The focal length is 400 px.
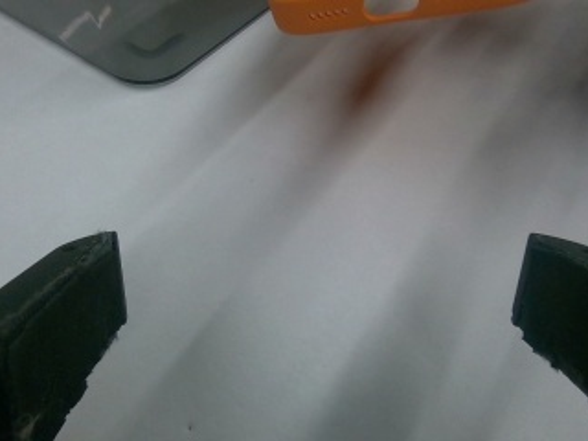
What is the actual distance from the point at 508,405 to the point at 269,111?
0.137 m

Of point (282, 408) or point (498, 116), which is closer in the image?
point (282, 408)

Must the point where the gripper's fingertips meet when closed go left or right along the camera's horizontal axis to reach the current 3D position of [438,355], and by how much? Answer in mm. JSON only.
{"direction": "right", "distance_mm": 38}

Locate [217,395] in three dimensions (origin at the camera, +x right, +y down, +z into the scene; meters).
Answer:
(-0.022, 0.051, 0.114)

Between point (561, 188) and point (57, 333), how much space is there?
0.179 m

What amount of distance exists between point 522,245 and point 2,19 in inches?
10.09

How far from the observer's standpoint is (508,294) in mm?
137

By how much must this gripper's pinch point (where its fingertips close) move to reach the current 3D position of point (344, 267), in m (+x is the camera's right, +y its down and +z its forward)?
(0.011, 0.008, 0.024)

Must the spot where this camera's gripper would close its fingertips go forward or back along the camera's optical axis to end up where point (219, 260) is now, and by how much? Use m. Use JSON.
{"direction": "forward", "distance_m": 0.022}

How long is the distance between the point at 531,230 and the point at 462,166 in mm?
36

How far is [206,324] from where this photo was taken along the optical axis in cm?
12.4

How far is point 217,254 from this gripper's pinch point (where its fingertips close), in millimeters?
40

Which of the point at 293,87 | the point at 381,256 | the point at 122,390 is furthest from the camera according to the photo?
the point at 293,87

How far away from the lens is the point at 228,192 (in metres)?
0.150

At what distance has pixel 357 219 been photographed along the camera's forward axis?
0.147 m

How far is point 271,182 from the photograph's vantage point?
153 mm

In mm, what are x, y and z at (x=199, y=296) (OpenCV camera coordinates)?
(-31, 25, 128)

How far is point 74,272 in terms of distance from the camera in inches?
2.65

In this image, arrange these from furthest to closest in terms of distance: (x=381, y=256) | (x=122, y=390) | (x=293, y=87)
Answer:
(x=293, y=87) → (x=381, y=256) → (x=122, y=390)

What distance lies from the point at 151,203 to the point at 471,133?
5.36 inches

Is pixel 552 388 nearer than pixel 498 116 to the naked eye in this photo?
Yes

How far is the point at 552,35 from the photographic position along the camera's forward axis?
0.709 feet

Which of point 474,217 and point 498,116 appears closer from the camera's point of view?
point 474,217

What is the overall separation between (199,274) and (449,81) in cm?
14.7

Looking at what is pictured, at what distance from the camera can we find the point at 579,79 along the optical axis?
0.651 feet

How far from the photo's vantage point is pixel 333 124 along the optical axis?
0.562 ft

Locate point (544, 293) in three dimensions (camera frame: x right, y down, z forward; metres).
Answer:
(0.050, 0.015, 0.081)
